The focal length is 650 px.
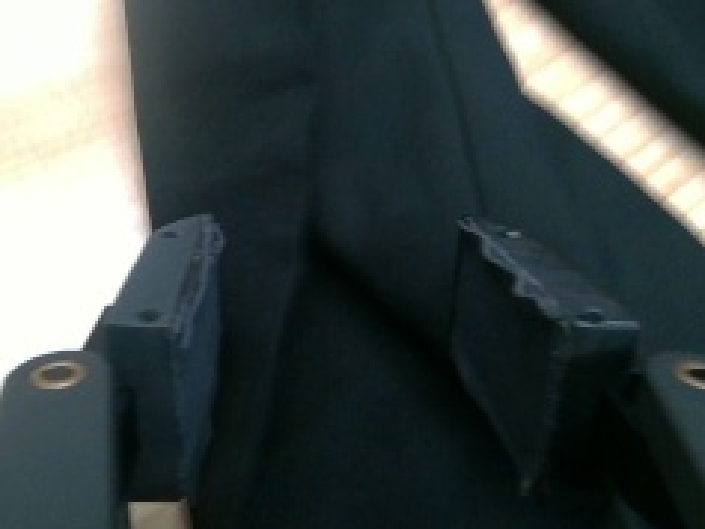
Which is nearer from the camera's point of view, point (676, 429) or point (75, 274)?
point (676, 429)

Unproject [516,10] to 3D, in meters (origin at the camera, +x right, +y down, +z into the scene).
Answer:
(0.047, -0.074, 0.195)

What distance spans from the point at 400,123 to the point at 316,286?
0.176 ft

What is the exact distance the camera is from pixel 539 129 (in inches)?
6.98

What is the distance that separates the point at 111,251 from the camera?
0.405 ft

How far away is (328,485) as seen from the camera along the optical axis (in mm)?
109

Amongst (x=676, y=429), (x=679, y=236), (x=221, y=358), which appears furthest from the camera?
(x=679, y=236)

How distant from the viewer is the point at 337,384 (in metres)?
0.12

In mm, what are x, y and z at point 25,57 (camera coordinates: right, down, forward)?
(-72, -45, 133)

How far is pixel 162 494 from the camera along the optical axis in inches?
3.06

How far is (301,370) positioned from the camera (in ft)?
0.39

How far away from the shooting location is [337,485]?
0.358ft

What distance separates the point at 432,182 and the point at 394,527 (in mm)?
77

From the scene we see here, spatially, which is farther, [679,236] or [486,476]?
[679,236]

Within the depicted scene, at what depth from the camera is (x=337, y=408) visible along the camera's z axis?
11.7cm

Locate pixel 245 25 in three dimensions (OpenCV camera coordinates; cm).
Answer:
(-2.5, -5.6, 14.8)

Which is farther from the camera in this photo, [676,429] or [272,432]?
[272,432]

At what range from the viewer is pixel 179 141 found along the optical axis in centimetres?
12.9

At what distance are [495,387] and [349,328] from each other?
0.126ft

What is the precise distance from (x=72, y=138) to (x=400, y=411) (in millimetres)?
86

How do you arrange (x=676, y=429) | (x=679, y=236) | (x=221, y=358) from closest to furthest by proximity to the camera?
(x=676, y=429)
(x=221, y=358)
(x=679, y=236)

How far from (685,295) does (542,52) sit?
0.252 feet

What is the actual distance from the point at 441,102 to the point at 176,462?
120mm
